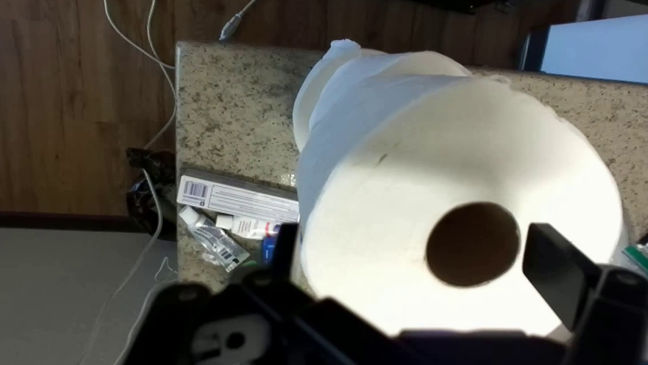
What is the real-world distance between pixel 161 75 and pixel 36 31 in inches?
13.69

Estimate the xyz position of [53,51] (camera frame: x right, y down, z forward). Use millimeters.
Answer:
(-775, -374, 1223)

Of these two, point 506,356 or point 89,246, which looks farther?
point 89,246

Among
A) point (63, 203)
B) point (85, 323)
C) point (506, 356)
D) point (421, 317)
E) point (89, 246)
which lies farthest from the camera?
point (63, 203)

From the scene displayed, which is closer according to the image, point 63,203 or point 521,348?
point 521,348

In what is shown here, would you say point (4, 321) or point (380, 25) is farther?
point (380, 25)

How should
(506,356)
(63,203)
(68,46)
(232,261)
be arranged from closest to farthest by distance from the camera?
(506,356) < (232,261) < (68,46) < (63,203)

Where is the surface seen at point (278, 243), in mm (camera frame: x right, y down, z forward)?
(-15, 20, 138)

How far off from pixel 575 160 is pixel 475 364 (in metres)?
0.12

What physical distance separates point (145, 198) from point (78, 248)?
0.22 m

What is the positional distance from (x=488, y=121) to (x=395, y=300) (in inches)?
3.29

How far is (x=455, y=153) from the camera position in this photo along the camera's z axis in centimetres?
16.2

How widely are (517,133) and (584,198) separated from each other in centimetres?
4.3

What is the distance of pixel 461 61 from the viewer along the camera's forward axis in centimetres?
134.4

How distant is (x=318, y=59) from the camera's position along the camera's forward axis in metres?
0.48

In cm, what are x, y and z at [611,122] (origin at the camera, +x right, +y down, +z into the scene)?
(37.1, -7.8, 53.4)

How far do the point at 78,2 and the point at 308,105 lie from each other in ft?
3.78

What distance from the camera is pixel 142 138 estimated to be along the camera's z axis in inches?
51.31

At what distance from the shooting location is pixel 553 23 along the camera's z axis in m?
1.33

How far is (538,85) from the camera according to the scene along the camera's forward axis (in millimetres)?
513

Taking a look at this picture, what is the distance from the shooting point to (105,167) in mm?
1320

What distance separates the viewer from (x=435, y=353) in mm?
87

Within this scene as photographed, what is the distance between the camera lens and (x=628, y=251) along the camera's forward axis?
0.59m
